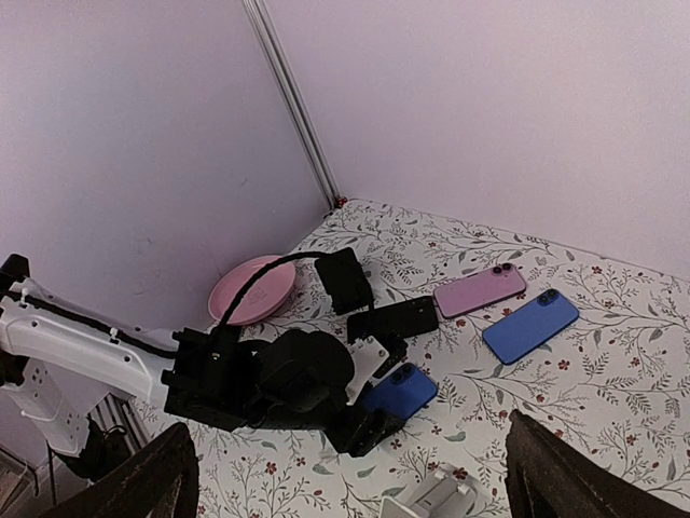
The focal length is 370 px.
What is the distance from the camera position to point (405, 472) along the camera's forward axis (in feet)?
1.294

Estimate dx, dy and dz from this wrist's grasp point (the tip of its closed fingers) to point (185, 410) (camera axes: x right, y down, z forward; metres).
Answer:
(-0.145, 0.085, 0.194)

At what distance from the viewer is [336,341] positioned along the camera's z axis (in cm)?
34.0

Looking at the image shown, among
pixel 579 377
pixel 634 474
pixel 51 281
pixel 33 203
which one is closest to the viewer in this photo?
pixel 634 474

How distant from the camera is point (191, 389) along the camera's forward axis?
280 mm

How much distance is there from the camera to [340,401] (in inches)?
14.74

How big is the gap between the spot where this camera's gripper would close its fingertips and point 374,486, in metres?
0.378

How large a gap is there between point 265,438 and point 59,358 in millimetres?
328

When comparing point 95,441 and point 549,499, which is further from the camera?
point 95,441

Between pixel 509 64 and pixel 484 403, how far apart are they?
18.58 inches

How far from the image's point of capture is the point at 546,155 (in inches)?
19.83

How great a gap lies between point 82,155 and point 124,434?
20.53 inches

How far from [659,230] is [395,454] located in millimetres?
510

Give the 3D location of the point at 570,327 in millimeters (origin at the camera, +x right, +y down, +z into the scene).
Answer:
(325, 102, 459)

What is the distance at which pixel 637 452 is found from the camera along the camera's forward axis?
0.294m

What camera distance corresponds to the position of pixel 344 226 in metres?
0.844

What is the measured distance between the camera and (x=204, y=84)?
2.152 ft

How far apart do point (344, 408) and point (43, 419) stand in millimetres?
389

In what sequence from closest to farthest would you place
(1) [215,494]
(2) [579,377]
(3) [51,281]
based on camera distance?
1. (2) [579,377]
2. (1) [215,494]
3. (3) [51,281]

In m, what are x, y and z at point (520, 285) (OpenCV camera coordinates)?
(0.278, 0.045, 0.543)

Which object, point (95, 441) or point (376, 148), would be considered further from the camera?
point (376, 148)

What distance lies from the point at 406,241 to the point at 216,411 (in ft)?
1.732

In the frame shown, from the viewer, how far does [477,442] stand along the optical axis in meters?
0.392

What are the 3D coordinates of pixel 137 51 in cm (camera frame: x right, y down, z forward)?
(-39.1, -38.5, 53.7)

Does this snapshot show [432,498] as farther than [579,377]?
No

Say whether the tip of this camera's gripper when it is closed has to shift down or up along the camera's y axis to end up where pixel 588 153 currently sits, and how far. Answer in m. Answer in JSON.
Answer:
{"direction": "up", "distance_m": 0.205}

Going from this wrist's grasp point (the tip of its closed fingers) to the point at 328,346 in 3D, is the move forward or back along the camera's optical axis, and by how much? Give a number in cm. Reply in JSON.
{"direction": "forward", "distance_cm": 23.5}
